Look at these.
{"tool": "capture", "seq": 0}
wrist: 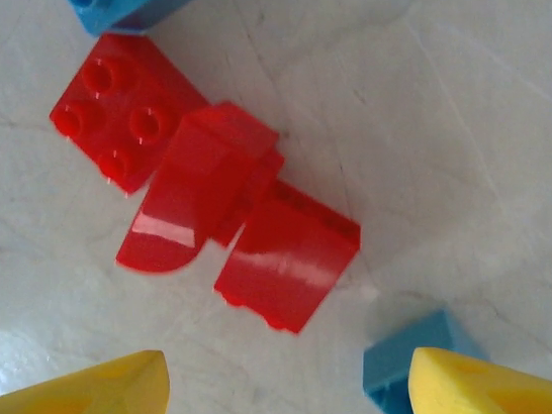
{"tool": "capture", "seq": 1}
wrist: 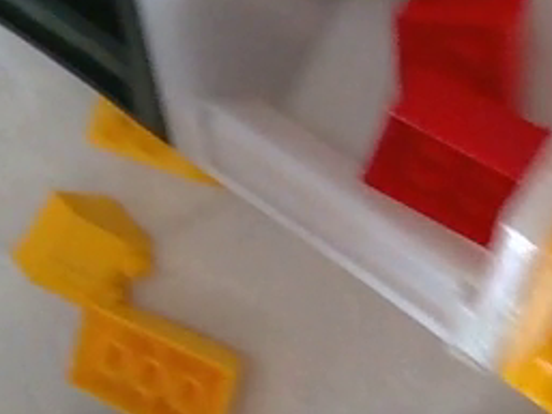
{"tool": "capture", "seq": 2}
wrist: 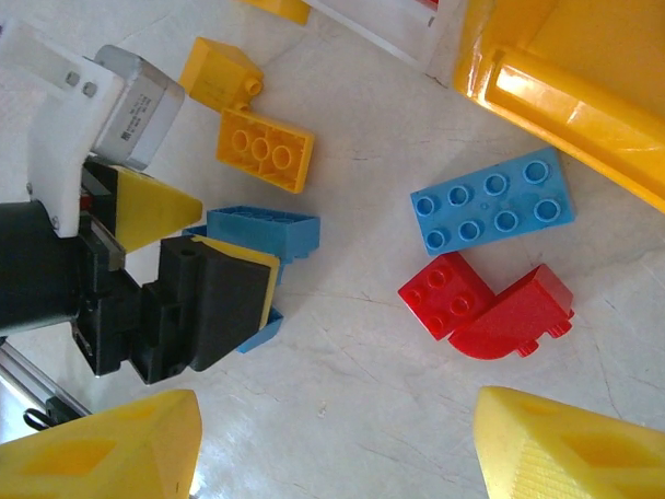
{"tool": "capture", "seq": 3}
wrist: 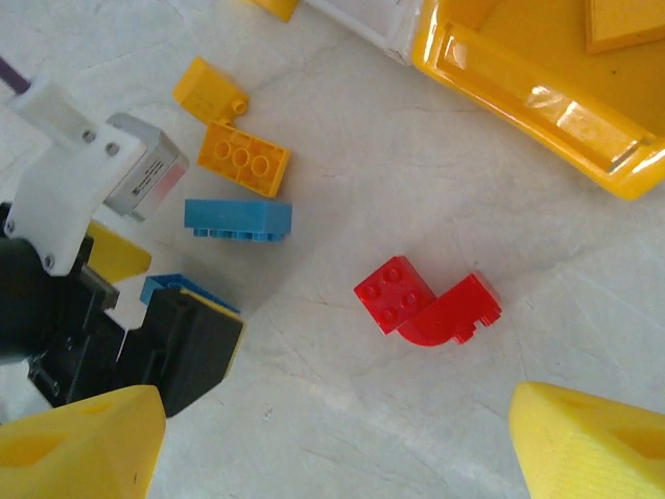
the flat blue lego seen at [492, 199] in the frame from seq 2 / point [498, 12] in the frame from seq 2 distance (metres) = 0.072
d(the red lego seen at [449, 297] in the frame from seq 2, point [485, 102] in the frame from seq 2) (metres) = 0.088
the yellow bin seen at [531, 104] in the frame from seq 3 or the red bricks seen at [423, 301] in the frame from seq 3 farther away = red bricks
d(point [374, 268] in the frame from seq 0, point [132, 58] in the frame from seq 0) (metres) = 0.093
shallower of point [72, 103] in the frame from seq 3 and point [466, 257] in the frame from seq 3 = point [72, 103] in the frame from seq 3
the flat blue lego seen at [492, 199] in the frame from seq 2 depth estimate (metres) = 0.186
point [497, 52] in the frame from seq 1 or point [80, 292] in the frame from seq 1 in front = point [497, 52] in the frame from seq 1
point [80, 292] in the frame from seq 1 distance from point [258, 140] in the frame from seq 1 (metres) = 0.101
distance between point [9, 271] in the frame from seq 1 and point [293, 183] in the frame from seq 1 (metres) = 0.158
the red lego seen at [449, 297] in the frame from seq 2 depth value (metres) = 0.203
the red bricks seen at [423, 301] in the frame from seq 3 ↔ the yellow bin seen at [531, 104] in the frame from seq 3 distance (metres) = 0.104
